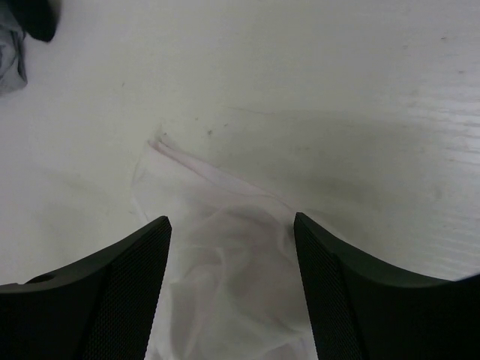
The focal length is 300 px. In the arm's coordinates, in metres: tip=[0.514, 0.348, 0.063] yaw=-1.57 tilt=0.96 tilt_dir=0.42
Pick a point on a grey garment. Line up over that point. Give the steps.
Grey garment: pixel (12, 35)
Going straight down, the gripper lands at: (258, 213)
Offset right in the image ≈ -0.253 m
Offset up in the image ≈ 0.161 m
Image right, in the arm's axes = (cos(yaw), sin(yaw)) = (cos(-1.57), sin(-1.57)) = (0.001, -1.000)
Image up, in the arm's axes = (-sin(yaw), cos(yaw)) = (1.000, 0.001)
Move = offset right * image right + offset up * image up = -0.253 * (0.001, -1.000) + 0.161 * (1.000, 0.001) = (0.161, 0.253) m
Goal = tip + move = (0.514, 0.348) + (0.161, 0.253) = (0.675, 0.601) m
Distance to move = sqrt(0.161^2 + 0.253^2) = 0.300 m
Lined up to begin with (within 0.02 m)? 0.300 >= 0.02, so no
